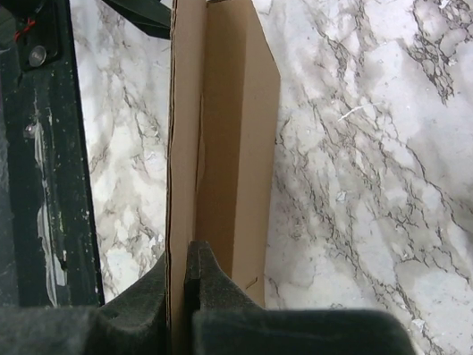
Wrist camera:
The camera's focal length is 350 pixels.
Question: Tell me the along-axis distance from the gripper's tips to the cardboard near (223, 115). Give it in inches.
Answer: 3.1 inches.

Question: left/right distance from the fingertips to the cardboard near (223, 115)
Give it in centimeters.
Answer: 1.9 centimeters to the right.

